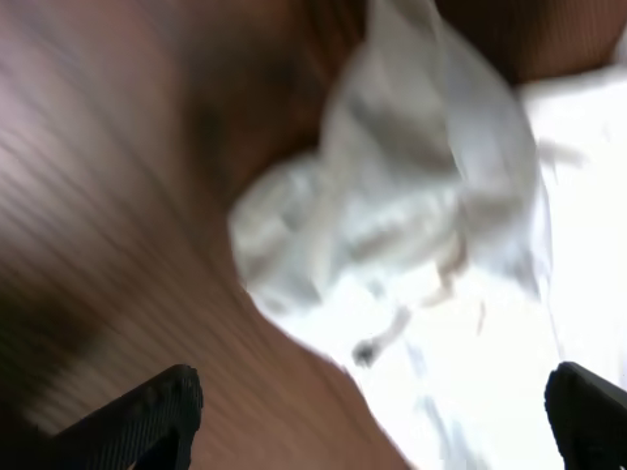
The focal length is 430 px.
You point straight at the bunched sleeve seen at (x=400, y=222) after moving 1.1 centimeters right and 0.0 centimeters up.
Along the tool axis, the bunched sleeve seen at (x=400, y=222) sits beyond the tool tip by 8.8 centimeters.
